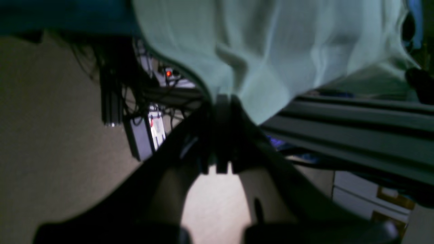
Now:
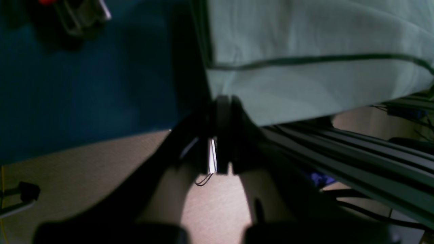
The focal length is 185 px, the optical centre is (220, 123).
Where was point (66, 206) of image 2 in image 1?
out of view
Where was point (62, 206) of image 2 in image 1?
out of view
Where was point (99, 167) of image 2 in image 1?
[18, 176]
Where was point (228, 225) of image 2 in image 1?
[188, 224]
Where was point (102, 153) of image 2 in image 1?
[21, 157]
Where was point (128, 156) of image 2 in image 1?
[59, 158]
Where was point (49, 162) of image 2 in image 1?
out of view
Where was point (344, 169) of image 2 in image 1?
[281, 124]
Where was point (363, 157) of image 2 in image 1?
[296, 107]
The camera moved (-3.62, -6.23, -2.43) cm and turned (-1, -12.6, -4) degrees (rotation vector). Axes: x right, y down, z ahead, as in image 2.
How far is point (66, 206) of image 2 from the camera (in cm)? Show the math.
Same point in image 1: out of view, so can't triangulate
Depth by eye ~ 76.0 cm
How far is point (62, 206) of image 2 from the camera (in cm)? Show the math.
Same point in image 1: out of view, so can't triangulate
Depth by eye ~ 75.3 cm
